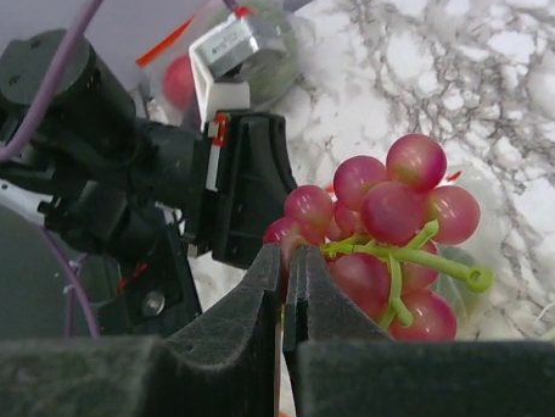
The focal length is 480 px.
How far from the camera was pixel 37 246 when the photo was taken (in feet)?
2.283

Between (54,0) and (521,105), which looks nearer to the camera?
(521,105)

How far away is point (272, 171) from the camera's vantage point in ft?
1.032

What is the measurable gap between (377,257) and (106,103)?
0.214 meters

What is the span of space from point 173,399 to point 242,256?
0.296 metres

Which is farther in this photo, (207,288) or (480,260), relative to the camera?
(207,288)

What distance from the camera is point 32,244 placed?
2.304 ft

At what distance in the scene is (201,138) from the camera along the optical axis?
302mm

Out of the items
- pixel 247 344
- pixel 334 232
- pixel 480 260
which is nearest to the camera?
pixel 247 344

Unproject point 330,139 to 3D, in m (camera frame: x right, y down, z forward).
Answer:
(0.064, -0.082, 0.570)

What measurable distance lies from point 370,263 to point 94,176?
27.1cm

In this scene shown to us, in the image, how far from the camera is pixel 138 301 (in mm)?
574

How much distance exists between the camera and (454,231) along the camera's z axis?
0.513 feet

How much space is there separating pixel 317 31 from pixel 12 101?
476 mm

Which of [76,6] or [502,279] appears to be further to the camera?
[76,6]

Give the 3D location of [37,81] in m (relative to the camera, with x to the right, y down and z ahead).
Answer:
(-0.137, -0.073, 0.279)

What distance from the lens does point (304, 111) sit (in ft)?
1.988

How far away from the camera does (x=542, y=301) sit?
398mm

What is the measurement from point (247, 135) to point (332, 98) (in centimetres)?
31.9

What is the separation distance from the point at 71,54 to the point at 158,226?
35.1 cm

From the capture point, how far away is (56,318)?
0.620 meters

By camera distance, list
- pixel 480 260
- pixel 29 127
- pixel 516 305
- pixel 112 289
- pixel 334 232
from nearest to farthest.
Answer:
pixel 334 232, pixel 29 127, pixel 516 305, pixel 480 260, pixel 112 289

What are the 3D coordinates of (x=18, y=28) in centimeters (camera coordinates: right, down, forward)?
(-34.3, -23.9, 64.9)
